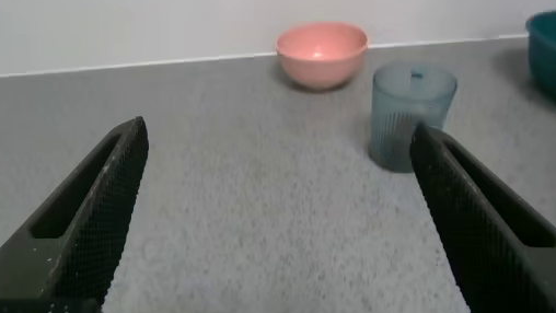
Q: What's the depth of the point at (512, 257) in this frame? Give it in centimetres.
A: Roughly 7.8 cm
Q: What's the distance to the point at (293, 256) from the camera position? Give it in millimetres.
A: Roughly 360 mm
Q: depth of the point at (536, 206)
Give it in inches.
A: Roughly 15.5 in
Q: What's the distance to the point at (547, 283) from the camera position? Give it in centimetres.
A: Roughly 7.1 cm
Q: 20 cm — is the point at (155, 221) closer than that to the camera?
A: No
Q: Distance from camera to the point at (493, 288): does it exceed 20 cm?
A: No
